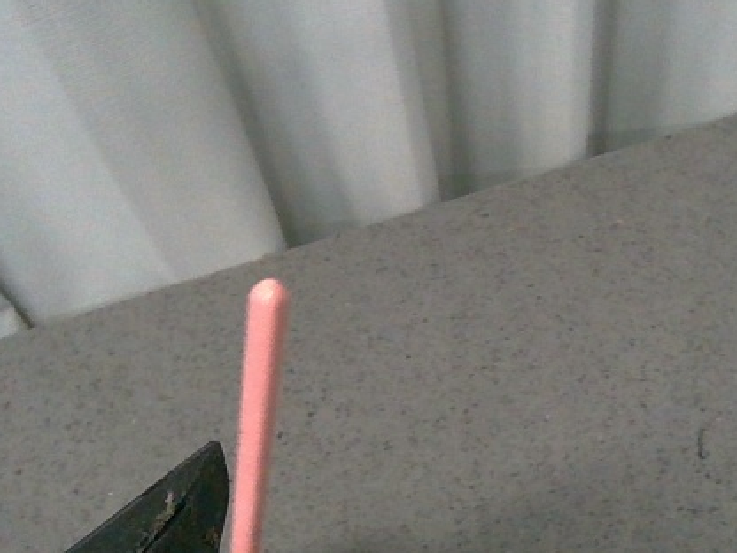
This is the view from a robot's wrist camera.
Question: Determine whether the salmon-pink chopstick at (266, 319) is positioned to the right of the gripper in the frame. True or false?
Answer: false

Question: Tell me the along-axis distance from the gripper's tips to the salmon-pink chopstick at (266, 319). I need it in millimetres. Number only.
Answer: 52

